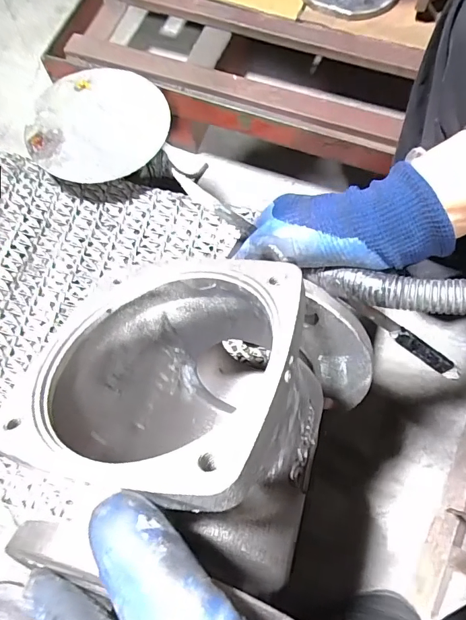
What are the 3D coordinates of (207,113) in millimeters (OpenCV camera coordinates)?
(-40, -302, 648)

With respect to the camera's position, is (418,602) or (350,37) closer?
(418,602)

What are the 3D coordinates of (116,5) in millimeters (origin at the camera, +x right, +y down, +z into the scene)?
(-207, -543, 749)

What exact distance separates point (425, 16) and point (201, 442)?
0.808m

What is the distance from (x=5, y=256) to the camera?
0.488 metres

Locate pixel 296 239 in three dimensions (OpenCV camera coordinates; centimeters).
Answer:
(4.0, -4.4, 26.3)

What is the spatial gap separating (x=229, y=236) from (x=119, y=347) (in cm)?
22.9

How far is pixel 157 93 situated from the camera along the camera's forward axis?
1.682 feet

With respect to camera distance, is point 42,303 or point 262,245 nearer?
point 262,245

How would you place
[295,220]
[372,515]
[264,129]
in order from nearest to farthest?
[295,220] → [372,515] → [264,129]

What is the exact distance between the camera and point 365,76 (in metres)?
0.760

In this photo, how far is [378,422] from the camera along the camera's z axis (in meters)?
0.598

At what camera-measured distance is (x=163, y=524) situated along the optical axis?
16.0 cm

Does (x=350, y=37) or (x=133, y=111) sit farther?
(x=350, y=37)

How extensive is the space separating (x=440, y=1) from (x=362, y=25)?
0.417 feet

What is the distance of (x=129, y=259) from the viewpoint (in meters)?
0.484

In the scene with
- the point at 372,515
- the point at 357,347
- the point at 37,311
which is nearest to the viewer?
the point at 357,347

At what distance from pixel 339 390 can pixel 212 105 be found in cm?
48.2

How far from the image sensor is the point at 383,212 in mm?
248

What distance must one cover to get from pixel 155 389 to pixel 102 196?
290 mm

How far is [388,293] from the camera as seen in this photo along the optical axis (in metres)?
0.253

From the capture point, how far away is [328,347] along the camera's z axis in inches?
12.05

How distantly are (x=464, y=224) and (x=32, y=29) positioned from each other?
99.5cm
